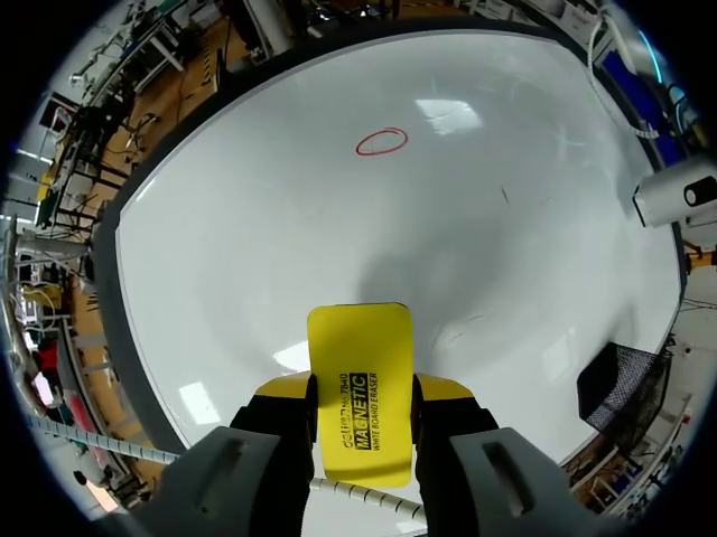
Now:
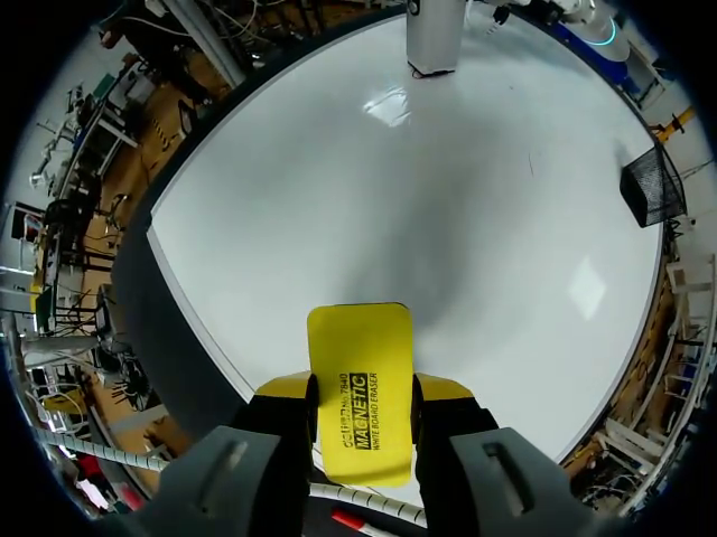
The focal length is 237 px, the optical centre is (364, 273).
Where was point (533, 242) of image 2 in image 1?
hidden
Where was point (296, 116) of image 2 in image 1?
[217, 180]
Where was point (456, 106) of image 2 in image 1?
[382, 220]
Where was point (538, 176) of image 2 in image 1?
[438, 353]
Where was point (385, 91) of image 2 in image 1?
[307, 170]
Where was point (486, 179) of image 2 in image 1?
hidden
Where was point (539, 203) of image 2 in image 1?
hidden
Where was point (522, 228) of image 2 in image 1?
hidden
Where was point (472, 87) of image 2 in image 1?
[434, 186]
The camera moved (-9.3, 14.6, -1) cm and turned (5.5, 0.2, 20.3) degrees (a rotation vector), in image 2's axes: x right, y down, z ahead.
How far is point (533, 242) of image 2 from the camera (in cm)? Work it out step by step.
Match in image 1: hidden, so can't triangulate
Estimated depth: about 16.3 cm
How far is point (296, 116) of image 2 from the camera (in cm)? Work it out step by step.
Match in image 1: (217, 180)
Lens distortion: too large to triangulate
Estimated depth: about 20.0 cm
